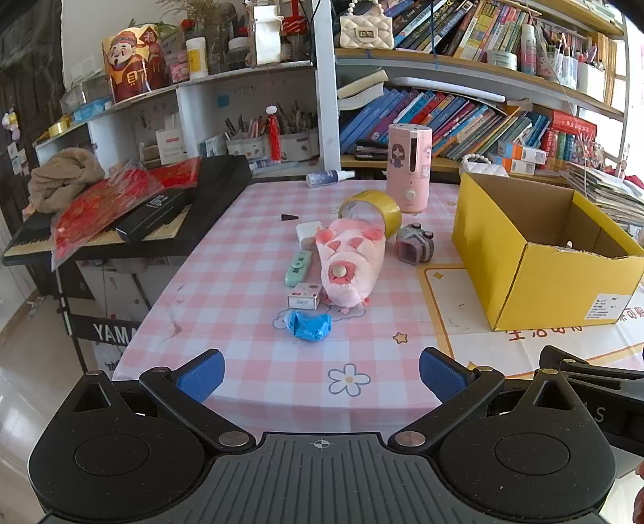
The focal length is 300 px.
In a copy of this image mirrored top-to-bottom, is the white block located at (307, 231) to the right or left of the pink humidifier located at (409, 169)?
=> Left.
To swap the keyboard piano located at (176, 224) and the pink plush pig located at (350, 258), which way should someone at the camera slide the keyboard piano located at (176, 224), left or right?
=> Right.
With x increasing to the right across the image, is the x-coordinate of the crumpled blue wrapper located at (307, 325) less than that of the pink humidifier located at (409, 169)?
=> Yes.
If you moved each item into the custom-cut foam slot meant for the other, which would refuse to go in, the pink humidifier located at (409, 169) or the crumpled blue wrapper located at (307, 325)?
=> The pink humidifier.
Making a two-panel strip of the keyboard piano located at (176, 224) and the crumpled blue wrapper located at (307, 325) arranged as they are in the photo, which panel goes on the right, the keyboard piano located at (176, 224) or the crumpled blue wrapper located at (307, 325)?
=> The crumpled blue wrapper.
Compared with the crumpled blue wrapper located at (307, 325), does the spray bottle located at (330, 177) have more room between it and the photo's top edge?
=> No.
